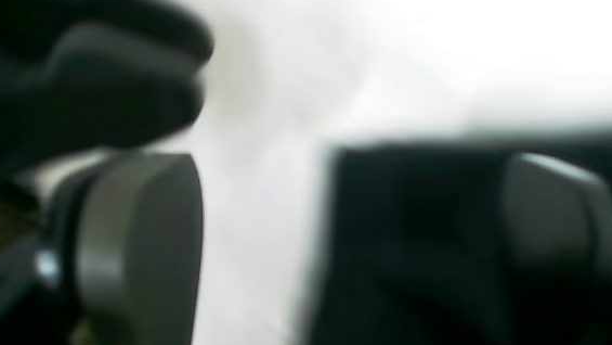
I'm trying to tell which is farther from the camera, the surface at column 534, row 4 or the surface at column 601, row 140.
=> surface at column 534, row 4
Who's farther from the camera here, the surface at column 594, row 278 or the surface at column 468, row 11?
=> surface at column 468, row 11
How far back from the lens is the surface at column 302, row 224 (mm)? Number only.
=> 282
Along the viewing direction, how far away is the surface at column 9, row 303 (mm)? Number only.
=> 72
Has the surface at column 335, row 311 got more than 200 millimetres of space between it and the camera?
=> yep
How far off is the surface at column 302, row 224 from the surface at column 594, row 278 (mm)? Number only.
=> 212
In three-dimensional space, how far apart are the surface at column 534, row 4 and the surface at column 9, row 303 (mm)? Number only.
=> 243
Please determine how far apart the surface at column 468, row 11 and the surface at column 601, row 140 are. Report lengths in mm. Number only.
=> 93
